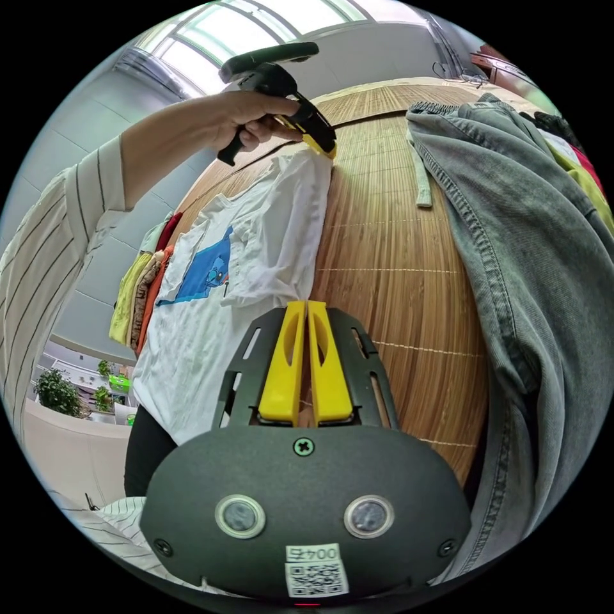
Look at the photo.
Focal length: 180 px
Query: Check: point column 361, row 254 nearer than 0.41 m to camera? True or false?
Result: True
Query: Report the depth value at point column 267, row 350.
Result: 0.084 m
Query: Assess if point column 163, row 282 is at a larger distance from the camera than point column 245, row 164. True or false?
Result: False
Query: How far from the camera would you say point column 210, row 228 is?
Result: 0.424 m
Query: What's the depth to point column 310, row 442?
Result: 0.046 m
Query: Checking: how far is point column 329, row 219 from my camera right now?
Result: 0.226 m
Query: how far is it point column 329, row 219 to point column 245, row 164
Result: 0.603 m
